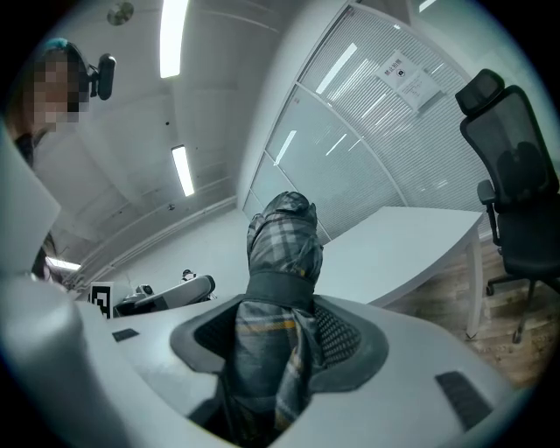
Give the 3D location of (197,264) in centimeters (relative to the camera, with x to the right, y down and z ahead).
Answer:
(-202.1, 92.8, 283.7)

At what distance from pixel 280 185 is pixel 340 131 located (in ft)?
3.972

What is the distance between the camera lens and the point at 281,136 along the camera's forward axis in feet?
5.216

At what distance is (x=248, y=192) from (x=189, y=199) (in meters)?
1.531

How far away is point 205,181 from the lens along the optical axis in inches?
123.84

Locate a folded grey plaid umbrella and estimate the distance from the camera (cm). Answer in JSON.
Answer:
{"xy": [283, 253], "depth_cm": 9.4}

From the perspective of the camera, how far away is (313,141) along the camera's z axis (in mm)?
1325

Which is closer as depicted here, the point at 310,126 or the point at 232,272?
the point at 310,126

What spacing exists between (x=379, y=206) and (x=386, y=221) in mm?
524

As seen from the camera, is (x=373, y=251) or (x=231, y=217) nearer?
(x=373, y=251)

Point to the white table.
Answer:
(412, 246)

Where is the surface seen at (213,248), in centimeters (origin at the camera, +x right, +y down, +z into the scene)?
(-168.8, 54.8, 312.0)

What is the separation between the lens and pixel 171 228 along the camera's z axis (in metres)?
2.395

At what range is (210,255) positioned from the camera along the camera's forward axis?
302.7 cm

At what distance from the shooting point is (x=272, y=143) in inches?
69.43

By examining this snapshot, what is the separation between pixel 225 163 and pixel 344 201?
3.003 metres

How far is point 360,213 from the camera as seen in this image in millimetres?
1347

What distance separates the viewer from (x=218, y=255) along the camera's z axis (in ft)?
10.179
